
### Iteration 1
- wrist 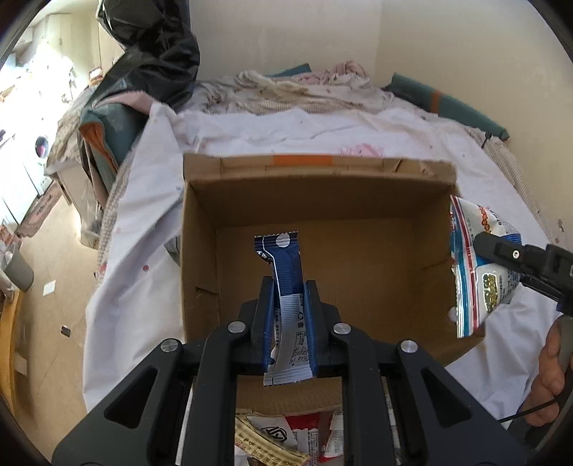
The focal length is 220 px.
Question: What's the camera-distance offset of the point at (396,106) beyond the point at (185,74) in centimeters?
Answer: 29.4 centimeters


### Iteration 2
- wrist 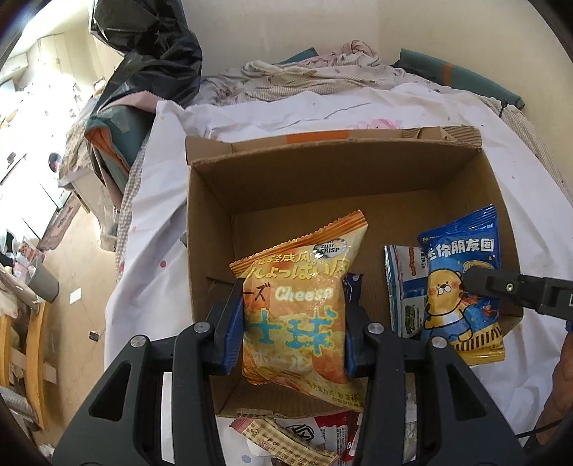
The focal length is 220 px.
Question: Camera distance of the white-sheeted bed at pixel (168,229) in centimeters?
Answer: 31.0 centimeters

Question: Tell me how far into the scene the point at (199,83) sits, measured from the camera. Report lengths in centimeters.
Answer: 61.1 centimeters


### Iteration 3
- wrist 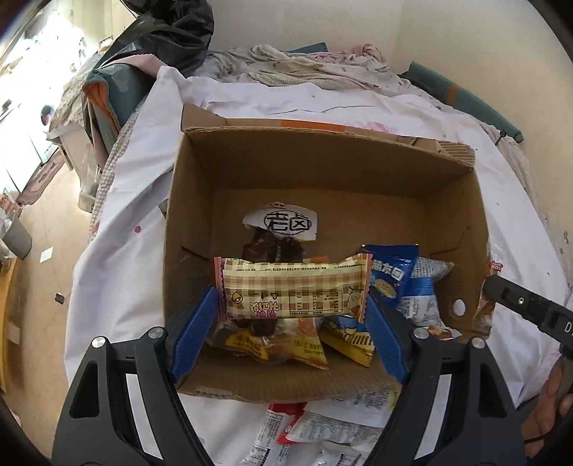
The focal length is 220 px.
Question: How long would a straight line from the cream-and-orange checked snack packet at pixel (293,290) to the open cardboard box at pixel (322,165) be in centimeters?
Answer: 12.4 centimeters

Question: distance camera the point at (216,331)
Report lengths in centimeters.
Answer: 14.7 centimeters

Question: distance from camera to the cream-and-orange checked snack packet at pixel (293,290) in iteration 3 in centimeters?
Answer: 11.2 centimeters

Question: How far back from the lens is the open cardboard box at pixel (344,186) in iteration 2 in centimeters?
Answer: 21.6 centimeters

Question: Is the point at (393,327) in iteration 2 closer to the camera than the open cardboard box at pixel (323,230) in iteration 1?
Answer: yes

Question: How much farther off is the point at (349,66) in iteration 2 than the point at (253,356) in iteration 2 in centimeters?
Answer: 62.6 centimeters

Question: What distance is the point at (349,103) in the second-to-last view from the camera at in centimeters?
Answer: 60.0 centimeters

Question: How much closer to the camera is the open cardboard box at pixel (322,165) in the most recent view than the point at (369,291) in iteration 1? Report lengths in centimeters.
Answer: 5.3 centimeters

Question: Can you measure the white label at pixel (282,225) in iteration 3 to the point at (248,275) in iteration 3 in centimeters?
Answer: 9.7 centimeters

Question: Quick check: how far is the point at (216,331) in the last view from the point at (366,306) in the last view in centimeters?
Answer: 10.9 centimeters

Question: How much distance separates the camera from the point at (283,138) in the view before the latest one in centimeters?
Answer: 31.4 centimeters

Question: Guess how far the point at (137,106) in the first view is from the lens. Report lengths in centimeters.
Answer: 34.0 centimeters

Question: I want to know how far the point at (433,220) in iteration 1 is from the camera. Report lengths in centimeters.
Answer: 23.9 centimeters

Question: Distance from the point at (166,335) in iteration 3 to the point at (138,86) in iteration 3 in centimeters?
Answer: 49.0 centimeters

